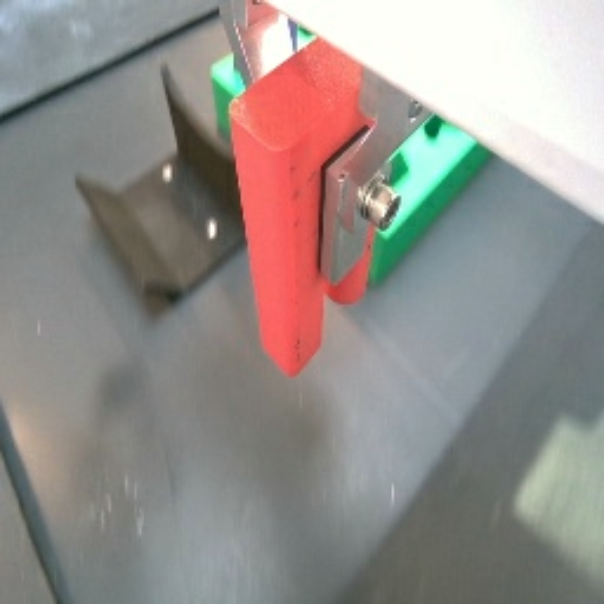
**Question:** The point at (515, 534) is how far from the point at (234, 381)? Measure in mm.
**Answer:** 189 mm

**Question:** At what distance from the camera does the point at (218, 482) appear? Measure in mm.
**Answer:** 248 mm

**Question:** Depth difference? the point at (234, 381) vs. the point at (187, 503). Measure in mm.
**Answer:** 38 mm

**Question:** For this image, determine the depth of the point at (149, 48). Measure in mm.
**Answer:** 482 mm

**Question:** How far is the point at (218, 482) to the point at (149, 48)? Measure in mm.
**Answer:** 439 mm

**Question:** what is distance of the point at (314, 109) to the camera
Measure in mm.
**Answer:** 102 mm

